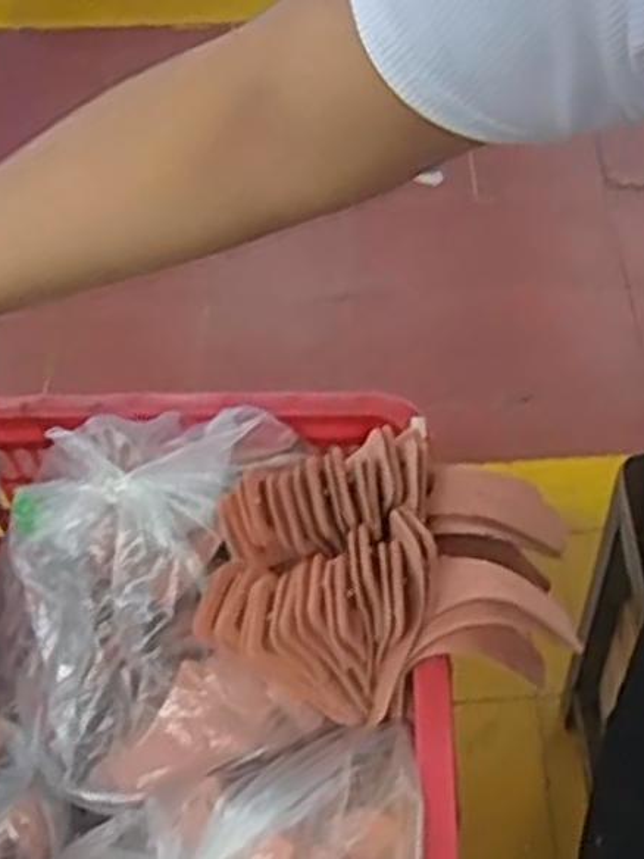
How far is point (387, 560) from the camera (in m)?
0.52
